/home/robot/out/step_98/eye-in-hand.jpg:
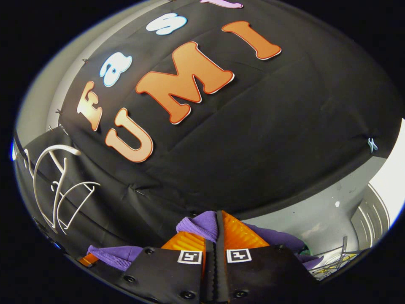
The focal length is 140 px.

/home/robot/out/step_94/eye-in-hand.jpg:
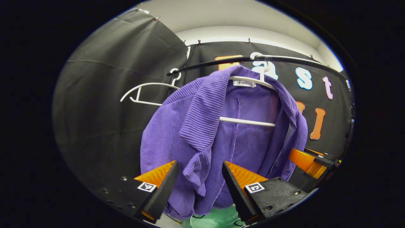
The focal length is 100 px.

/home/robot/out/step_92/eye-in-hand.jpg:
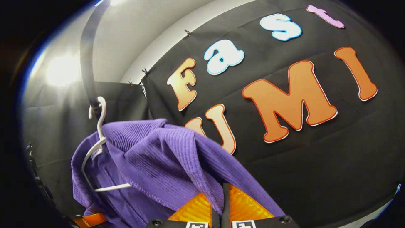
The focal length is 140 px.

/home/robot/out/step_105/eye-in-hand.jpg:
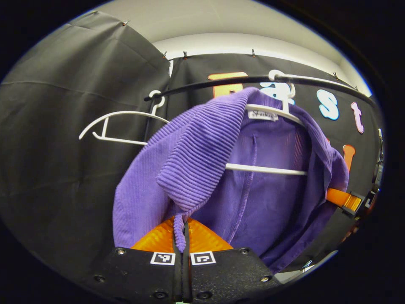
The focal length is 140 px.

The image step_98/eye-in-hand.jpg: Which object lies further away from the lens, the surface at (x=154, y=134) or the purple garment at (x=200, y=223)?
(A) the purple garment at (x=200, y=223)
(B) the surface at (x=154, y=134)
(B)
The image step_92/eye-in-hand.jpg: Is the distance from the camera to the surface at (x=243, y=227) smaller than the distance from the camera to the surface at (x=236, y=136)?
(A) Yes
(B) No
(A)
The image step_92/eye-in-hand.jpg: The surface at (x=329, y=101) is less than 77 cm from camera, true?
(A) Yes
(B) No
(A)
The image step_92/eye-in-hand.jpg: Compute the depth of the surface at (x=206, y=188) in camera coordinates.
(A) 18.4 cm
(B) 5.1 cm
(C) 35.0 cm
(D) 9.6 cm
(D)
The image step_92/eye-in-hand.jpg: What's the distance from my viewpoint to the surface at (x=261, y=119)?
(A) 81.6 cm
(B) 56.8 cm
(B)
